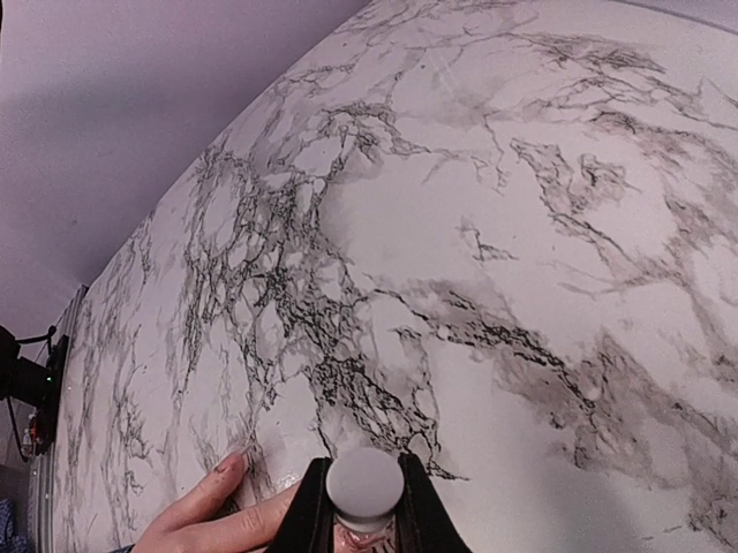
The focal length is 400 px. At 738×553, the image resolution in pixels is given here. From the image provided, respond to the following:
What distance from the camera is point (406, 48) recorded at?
0.318 meters

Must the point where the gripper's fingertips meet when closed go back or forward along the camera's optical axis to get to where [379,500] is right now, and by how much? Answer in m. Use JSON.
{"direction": "back", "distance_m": 0.023}

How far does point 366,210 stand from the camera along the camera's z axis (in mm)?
230

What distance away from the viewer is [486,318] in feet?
0.501

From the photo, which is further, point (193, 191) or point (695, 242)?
point (193, 191)

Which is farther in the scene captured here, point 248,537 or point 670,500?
point 248,537

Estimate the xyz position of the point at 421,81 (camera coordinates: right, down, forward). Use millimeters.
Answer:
(47, -145, 273)

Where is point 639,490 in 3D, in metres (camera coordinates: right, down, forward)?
(0.086, 0.067, 0.089)

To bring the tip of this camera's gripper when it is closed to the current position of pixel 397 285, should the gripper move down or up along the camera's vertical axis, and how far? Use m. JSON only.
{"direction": "up", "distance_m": 0.046}

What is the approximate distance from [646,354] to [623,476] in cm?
4.1

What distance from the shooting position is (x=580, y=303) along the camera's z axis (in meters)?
0.132

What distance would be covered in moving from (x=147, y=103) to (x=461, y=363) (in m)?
0.554

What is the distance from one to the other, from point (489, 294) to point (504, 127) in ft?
0.336

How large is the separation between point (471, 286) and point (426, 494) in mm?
109

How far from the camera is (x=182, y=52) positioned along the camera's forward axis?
0.458m

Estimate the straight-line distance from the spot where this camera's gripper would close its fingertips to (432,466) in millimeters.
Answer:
51

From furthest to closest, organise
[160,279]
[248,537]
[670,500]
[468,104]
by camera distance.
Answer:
[160,279] → [468,104] → [248,537] → [670,500]

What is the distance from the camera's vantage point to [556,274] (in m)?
0.144

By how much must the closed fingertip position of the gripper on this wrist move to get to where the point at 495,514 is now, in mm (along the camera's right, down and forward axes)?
(44, 29, 18)

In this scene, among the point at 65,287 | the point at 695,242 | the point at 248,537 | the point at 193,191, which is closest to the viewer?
the point at 695,242

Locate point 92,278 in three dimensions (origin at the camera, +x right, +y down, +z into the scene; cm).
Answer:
(-48.5, 0.8, 61.4)

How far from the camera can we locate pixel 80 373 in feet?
1.314

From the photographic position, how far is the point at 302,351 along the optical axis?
0.202m

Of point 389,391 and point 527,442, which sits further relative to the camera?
point 389,391

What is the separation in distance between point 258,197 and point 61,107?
404mm

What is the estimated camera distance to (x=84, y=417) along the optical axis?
336 mm

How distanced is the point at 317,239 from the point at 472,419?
0.147 m
